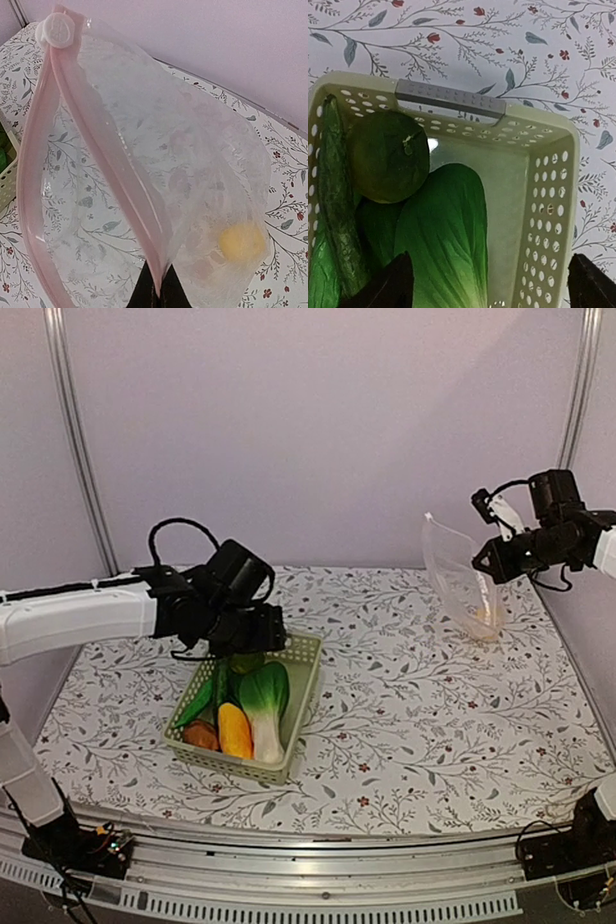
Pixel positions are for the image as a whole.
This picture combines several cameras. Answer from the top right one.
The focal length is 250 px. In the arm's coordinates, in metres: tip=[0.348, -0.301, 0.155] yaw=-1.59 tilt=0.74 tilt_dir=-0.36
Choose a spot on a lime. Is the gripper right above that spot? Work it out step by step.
Lime: at (389, 157)
Spot straight below the gripper: (456, 237)
Error right in the picture ≈ -0.052 m
Error up in the picture ≈ 0.058 m
Picture right, in the arm's axes = (cos(yaw), sin(yaw)) = (cos(-1.59), sin(-1.59)) = (-0.019, -1.000)
Picture up, in the arm's axes = (-sin(yaw), cos(yaw)) = (1.000, -0.019)
Move = error right × picture right + error up × picture up = -0.052 × (-0.019, -1.000) + 0.058 × (1.000, -0.019) = (0.059, 0.051) m
Goal = tip + move = (0.348, -0.301) + (0.059, 0.051) = (0.407, -0.250) m
Length of the move = √(0.059² + 0.051²) = 0.078 m
Lined up (within 0.02 m)? 0.078 ≥ 0.02, so no
